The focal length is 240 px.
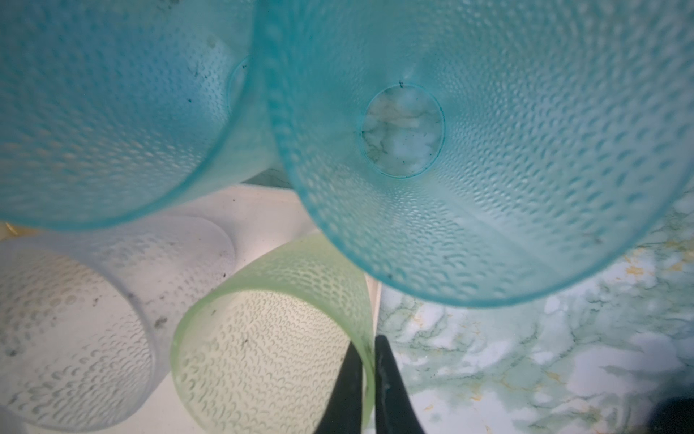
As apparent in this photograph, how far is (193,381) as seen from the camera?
91 mm

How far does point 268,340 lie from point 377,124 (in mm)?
130

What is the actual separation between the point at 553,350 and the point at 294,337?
19.4cm

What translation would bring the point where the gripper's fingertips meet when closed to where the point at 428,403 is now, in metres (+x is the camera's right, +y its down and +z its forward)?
(0.050, 0.095, 0.101)

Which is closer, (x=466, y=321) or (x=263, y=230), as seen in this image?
(x=263, y=230)

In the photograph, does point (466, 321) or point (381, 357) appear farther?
point (466, 321)

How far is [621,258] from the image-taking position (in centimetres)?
17.2

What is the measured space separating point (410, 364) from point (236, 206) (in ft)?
0.544

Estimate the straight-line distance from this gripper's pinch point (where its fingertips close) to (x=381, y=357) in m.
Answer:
0.019

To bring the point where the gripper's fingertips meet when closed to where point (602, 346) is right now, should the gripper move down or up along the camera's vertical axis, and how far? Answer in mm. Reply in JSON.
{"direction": "down", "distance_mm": 49}

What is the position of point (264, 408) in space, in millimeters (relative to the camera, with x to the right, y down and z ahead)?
(-45, 81, 106)

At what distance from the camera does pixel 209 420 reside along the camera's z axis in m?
0.092

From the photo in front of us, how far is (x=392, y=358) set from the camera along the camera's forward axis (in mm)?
79

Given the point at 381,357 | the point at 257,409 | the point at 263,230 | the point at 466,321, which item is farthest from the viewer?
the point at 466,321

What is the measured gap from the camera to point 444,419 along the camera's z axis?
0.653 feet

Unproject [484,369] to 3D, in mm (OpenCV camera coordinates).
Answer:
(92, 117, 190)

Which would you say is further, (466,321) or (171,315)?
(466,321)

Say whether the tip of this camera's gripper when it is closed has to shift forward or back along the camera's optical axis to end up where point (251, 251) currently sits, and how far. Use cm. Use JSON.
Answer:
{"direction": "forward", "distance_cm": 6.8}

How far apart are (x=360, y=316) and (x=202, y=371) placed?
0.218 ft

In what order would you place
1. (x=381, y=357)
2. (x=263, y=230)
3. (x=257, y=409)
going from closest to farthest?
(x=381, y=357)
(x=257, y=409)
(x=263, y=230)

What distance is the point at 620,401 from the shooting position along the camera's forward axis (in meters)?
0.198

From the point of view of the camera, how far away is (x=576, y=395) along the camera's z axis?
0.197 metres

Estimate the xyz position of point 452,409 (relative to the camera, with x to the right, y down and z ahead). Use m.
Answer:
(0.070, 0.151, 0.197)

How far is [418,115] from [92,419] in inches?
7.78

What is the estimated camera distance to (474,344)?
185 mm

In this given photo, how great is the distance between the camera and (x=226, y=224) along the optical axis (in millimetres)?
158

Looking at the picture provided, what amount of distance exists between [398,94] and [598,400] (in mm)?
275
